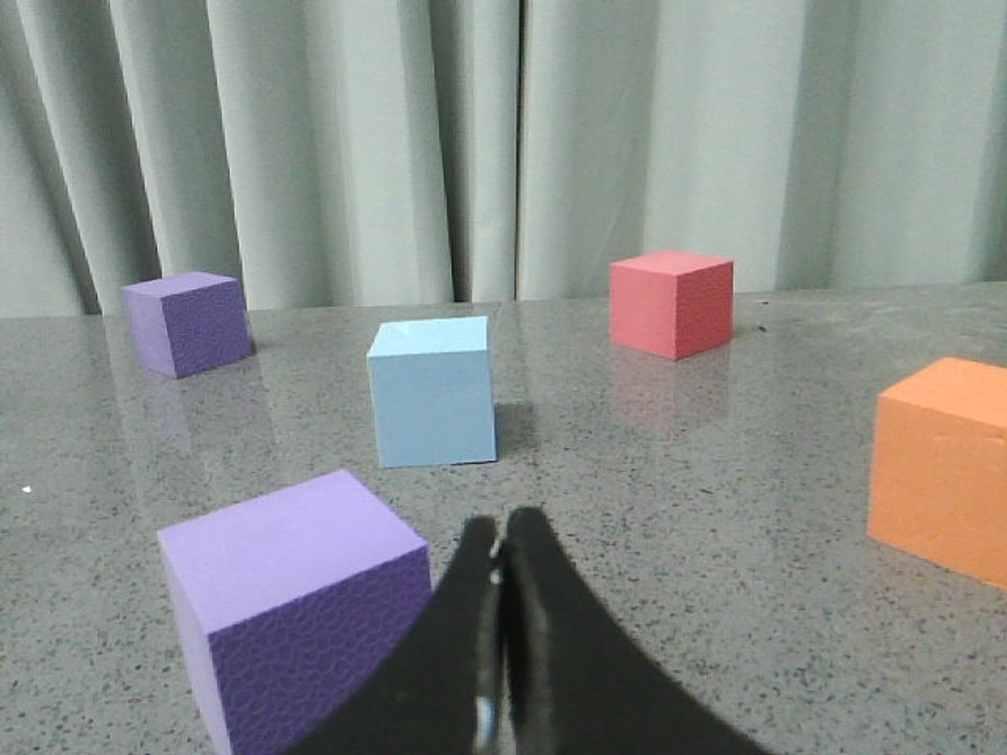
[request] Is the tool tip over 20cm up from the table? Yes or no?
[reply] No.
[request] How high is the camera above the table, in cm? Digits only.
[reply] 17.9
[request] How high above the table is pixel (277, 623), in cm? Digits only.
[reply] 5.6
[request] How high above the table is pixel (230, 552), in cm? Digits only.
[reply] 6.0
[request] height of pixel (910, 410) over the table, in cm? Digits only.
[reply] 5.9
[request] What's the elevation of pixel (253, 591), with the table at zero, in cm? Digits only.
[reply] 6.0
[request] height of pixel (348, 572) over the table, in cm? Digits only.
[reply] 6.1
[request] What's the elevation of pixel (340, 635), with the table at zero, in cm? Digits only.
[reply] 4.5
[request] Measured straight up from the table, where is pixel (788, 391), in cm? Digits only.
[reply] 0.0
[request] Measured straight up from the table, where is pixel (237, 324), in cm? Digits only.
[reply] 2.7
